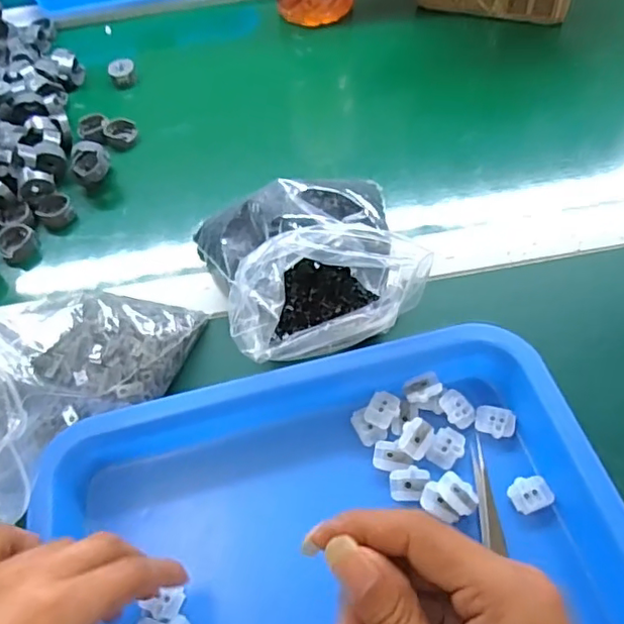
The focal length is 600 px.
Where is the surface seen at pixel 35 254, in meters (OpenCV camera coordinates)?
(-0.215, -0.044, 0.465)

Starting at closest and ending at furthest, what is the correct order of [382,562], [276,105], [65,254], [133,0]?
[382,562] < [65,254] < [133,0] < [276,105]

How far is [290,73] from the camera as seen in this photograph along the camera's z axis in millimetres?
702

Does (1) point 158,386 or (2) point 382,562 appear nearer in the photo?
(2) point 382,562

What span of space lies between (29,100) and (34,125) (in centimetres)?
6.1

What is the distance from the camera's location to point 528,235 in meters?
0.426

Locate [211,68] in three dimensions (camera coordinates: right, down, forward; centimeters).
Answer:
(-11.8, -28.7, 70.3)

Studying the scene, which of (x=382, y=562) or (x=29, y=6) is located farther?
(x=29, y=6)

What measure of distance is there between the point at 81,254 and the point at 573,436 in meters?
0.376

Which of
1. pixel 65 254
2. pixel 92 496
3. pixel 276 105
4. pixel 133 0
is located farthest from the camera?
pixel 276 105

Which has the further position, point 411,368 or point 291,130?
point 291,130

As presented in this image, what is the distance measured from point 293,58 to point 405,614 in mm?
629

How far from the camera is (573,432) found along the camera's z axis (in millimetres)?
312

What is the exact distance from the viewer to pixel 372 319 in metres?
0.362

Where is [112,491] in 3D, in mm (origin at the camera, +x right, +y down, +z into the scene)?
(-111, 100, 332)

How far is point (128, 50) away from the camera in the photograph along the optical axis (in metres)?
0.675

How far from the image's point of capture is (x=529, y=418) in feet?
1.093

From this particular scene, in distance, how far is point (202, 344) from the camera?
15.34 inches

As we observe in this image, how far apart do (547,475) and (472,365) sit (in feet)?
0.237

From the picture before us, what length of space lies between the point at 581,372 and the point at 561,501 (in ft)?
0.317

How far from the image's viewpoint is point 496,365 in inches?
13.60

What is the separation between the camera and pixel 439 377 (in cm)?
35.8

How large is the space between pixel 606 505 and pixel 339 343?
0.536 feet
